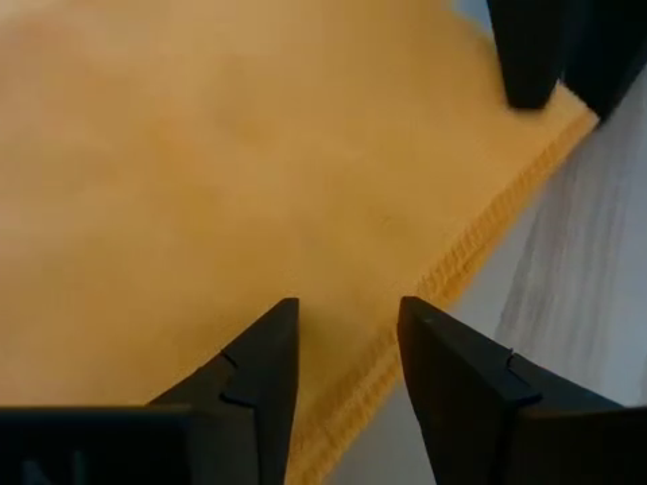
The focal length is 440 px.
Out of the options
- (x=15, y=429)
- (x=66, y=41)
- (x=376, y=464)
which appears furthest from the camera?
(x=66, y=41)

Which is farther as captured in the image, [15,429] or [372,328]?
[372,328]

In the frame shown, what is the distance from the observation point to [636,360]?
13.8 cm

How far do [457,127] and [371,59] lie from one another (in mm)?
38

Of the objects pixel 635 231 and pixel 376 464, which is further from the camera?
pixel 635 231

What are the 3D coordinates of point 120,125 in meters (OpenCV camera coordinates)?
(-0.063, -0.036, 0.133)

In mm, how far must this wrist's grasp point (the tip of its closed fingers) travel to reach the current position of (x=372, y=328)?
16

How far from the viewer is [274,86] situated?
0.479ft

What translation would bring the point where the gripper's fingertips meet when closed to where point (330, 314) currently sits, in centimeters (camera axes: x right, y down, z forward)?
(-0.3, 0.0, 1.3)

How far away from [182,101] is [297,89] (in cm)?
3.8

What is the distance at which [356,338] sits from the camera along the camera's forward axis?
12.1 cm

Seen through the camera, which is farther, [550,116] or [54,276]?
[550,116]

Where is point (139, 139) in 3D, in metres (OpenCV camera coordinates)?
(-0.057, -0.032, 0.132)

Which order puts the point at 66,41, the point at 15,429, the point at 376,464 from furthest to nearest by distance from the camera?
the point at 66,41 → the point at 376,464 → the point at 15,429

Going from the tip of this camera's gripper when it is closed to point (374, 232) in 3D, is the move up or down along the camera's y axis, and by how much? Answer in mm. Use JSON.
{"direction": "up", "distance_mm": 23}

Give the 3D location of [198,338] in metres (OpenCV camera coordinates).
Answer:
(-0.033, 0.026, 0.115)

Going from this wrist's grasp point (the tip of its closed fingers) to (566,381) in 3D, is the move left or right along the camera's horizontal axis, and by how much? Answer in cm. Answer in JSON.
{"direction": "right", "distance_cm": 3.0}

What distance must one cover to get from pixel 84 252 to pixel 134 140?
1.49 inches

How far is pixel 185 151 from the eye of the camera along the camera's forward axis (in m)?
0.133

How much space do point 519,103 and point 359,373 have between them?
4.06 inches

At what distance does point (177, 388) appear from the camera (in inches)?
2.47

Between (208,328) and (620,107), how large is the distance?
0.176 m

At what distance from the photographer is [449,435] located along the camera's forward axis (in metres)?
0.075

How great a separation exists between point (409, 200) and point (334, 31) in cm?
7.0

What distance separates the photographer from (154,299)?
0.382 ft

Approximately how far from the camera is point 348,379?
0.118 metres

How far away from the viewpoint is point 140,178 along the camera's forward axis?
12.8 cm
